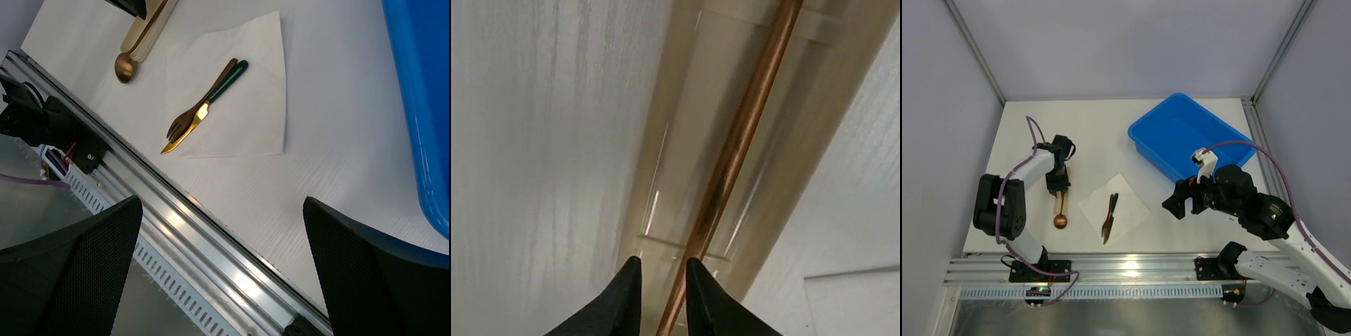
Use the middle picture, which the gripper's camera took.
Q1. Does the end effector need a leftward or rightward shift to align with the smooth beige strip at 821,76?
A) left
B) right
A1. B

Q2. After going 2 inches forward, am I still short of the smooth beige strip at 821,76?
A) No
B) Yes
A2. A

